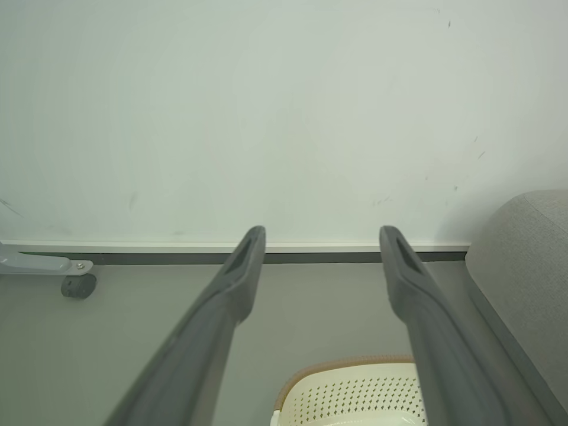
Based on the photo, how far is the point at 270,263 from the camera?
77.6 cm

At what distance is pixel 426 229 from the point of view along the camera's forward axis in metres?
0.738

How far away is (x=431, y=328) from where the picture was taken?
79 millimetres

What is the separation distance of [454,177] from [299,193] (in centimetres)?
37.9

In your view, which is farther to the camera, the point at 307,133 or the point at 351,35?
the point at 307,133

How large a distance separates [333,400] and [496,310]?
1.271ft

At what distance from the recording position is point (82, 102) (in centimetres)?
55.7

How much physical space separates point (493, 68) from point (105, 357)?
3.109ft

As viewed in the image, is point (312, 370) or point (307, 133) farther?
point (307, 133)

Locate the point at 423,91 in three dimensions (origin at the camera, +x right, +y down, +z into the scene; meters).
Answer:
(0.280, -0.245, 0.549)

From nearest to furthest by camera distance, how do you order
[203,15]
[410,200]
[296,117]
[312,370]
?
[312,370], [203,15], [296,117], [410,200]

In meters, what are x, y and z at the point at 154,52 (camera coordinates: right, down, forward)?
(-0.217, -0.272, 0.515)

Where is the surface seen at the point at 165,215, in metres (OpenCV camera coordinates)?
(-0.267, 0.005, 0.692)

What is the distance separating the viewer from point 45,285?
699 mm

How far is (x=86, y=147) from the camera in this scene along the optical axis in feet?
1.976

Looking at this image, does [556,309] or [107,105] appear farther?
[107,105]

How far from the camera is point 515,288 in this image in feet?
1.616

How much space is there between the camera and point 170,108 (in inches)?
22.30

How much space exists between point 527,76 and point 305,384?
73.0 centimetres

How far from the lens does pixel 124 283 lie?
0.715 m

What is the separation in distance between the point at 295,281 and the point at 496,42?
67.3 cm

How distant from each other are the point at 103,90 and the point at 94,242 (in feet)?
1.183

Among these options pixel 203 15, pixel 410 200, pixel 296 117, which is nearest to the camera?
pixel 203 15
